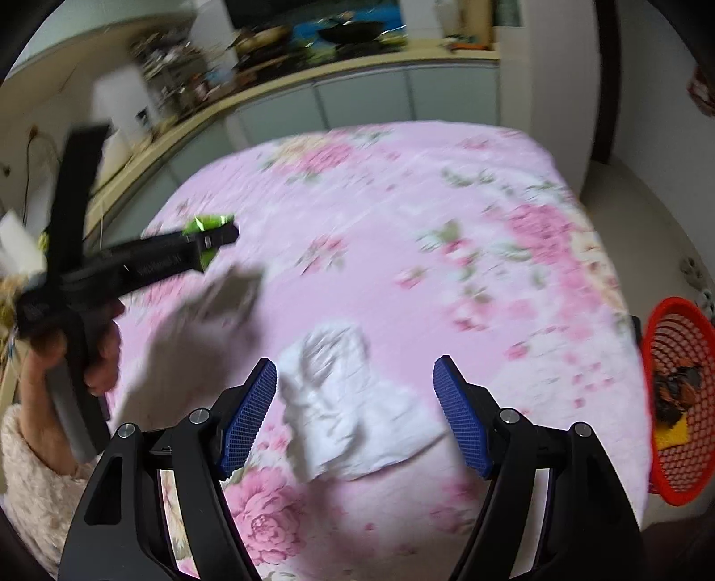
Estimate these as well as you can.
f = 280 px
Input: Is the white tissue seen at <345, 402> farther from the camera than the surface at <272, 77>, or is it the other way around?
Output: The surface at <272, 77>.
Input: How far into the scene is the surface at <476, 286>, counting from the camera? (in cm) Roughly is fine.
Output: 19 cm.
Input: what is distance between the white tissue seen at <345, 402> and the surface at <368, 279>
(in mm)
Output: 96 mm.
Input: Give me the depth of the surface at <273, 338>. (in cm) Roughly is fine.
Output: 20 cm.
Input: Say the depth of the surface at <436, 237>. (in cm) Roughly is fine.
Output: 22 cm.
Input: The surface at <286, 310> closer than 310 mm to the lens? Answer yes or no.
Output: Yes.
